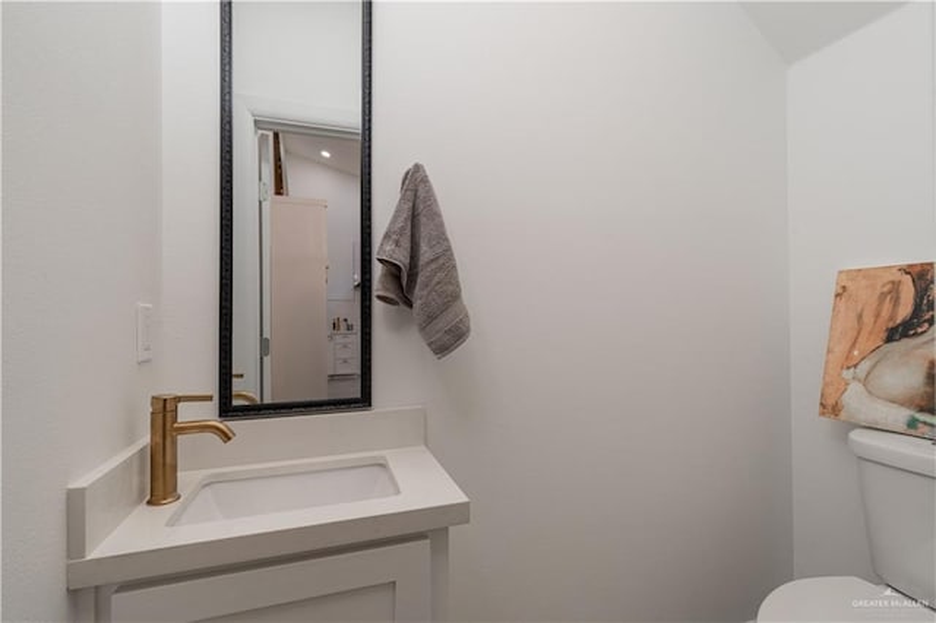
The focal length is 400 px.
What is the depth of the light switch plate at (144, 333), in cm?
83.4
